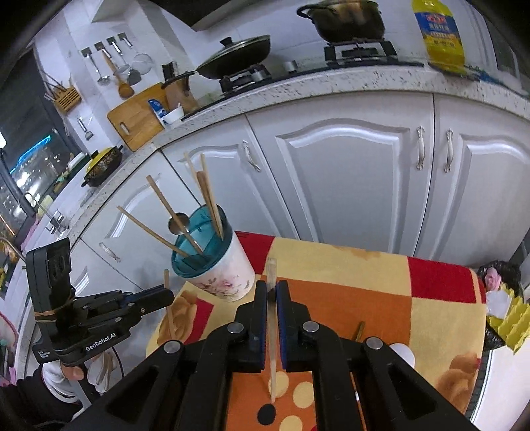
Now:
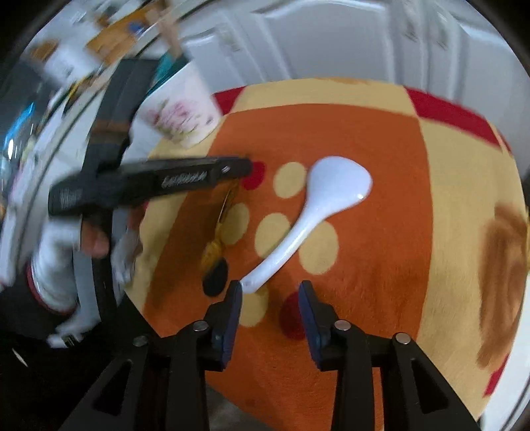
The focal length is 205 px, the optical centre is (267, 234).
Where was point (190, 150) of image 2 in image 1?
[231, 303]
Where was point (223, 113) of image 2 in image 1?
[255, 272]
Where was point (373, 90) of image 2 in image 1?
[382, 266]
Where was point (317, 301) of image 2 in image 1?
on the gripper
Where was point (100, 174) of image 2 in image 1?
moved
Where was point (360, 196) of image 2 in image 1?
hidden
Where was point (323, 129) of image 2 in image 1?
[340, 316]
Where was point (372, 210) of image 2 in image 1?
hidden
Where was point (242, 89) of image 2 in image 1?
[272, 240]
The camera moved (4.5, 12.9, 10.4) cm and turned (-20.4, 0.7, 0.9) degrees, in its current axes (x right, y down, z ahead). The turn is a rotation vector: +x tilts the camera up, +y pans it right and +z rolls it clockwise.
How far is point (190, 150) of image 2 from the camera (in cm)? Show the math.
Match in image 1: (231, 303)
Lens distortion: too large to triangulate
Depth by eye ~ 27.8 cm
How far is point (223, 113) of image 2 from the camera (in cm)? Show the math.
Match in image 1: (255, 272)
Lens distortion: too large to triangulate
Depth by eye ~ 28.6 cm
